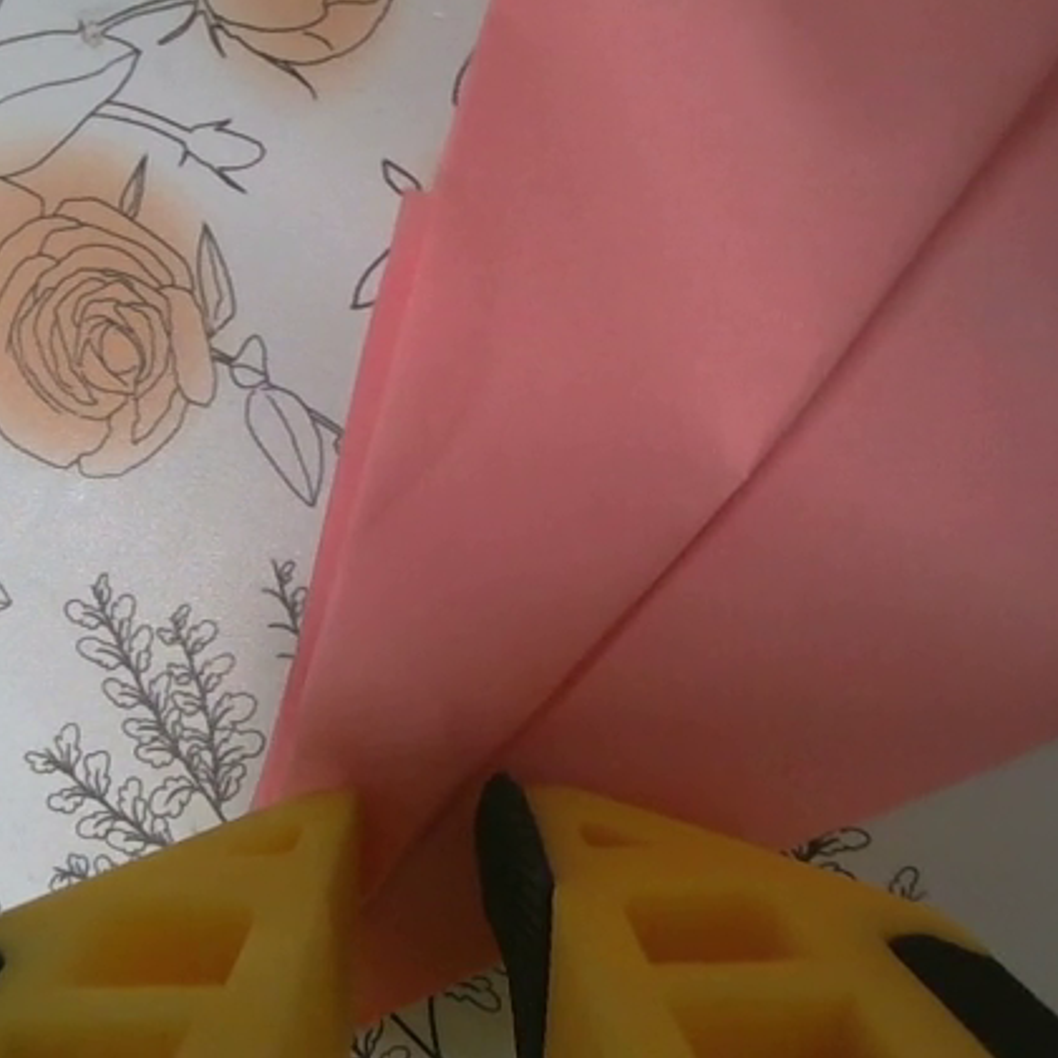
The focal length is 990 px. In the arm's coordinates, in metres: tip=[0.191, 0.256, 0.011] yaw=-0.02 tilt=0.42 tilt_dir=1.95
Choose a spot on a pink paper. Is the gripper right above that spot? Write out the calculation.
Pink paper: at (799, 308)
Spot straight below the gripper: (440, 832)
Gap right in the image: about 0.031 m
Gap up in the image: about 0.048 m
Image right, in the arm's axes = (cos(yaw), sin(yaw)) = (cos(-0.02), sin(-0.02)) = (1.000, -0.020)
Image up, in the arm's axes = (-sin(yaw), cos(yaw)) = (0.020, 1.000)
Move = gap right * image right + gap up * image up = 0.031 * (1.000, -0.020) + 0.048 * (0.020, 1.000) = (0.032, 0.047) m
New position = tip + move = (0.191, 0.256) + (0.032, 0.047) = (0.223, 0.303) m
Length of the move = sqrt(0.032^2 + 0.047^2) = 0.057 m
Lined up (within 0.02 m)? 0.057 >= 0.02, so no
